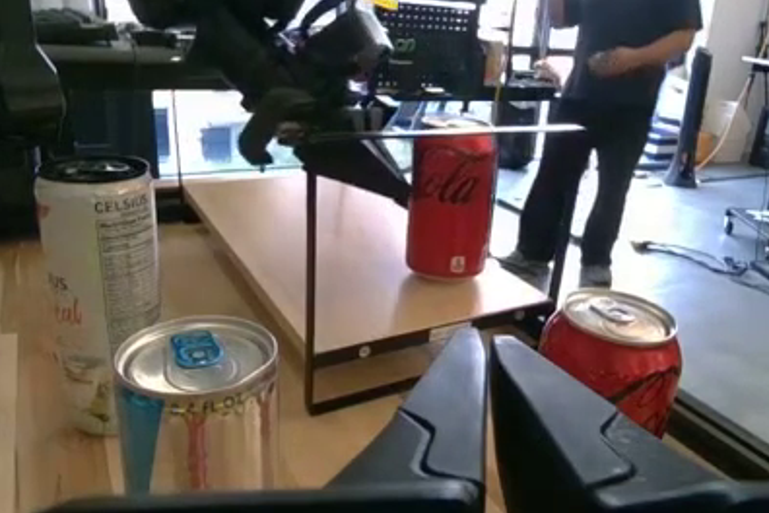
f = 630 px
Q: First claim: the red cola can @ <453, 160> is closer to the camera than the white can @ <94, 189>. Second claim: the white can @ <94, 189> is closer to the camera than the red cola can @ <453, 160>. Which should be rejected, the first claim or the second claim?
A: The first claim
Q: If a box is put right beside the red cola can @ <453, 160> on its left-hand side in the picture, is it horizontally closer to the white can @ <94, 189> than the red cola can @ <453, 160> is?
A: Yes
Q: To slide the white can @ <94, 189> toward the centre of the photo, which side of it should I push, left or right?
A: Left
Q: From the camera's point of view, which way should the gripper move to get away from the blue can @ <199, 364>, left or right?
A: Right
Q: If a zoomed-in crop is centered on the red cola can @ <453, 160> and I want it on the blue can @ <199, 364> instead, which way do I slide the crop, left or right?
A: Left
